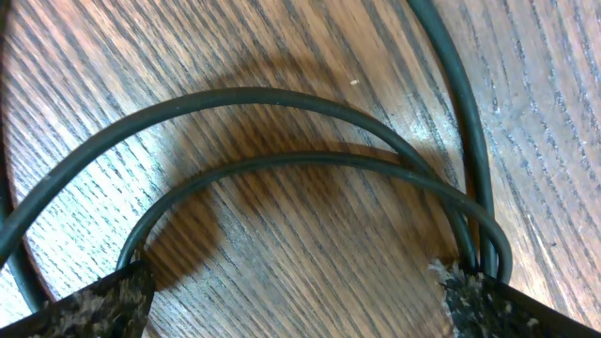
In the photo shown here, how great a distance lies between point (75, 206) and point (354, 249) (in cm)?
8.5

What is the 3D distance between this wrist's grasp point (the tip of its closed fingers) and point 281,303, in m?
0.013

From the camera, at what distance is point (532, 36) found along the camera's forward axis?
0.074 metres

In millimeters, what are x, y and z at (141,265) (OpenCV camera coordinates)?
(-48, 28, 90)

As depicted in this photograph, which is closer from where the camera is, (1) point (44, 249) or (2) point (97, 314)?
(2) point (97, 314)

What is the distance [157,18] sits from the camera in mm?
74

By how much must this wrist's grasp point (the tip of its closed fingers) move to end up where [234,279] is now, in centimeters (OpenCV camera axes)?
(-2.0, 0.1, 0.2)

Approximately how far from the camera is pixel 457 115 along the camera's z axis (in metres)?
0.081

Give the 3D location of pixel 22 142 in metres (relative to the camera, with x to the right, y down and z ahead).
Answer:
(-0.078, -0.008, 0.084)

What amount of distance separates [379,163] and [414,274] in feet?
0.133

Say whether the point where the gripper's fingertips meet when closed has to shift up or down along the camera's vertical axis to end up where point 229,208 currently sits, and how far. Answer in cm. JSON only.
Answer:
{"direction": "up", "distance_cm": 2.2}

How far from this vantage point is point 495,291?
0.073 m

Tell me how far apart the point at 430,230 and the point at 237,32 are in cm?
7.7

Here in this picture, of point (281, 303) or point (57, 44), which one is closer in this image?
point (57, 44)

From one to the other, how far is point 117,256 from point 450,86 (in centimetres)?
10.9

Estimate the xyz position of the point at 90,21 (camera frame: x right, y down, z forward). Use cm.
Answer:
(-5.2, -3.7, 7.4)

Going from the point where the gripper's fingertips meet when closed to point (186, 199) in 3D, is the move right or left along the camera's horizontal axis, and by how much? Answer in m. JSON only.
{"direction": "left", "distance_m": 0.032}

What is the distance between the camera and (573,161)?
0.084 m

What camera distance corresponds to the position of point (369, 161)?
3.23 inches

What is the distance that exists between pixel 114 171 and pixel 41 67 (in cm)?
3.1

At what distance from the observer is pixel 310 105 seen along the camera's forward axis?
0.253 ft

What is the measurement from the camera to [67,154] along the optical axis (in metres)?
0.085

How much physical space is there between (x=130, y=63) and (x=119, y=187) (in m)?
0.035

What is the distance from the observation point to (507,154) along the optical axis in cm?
8.4

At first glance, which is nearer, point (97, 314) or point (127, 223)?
point (97, 314)
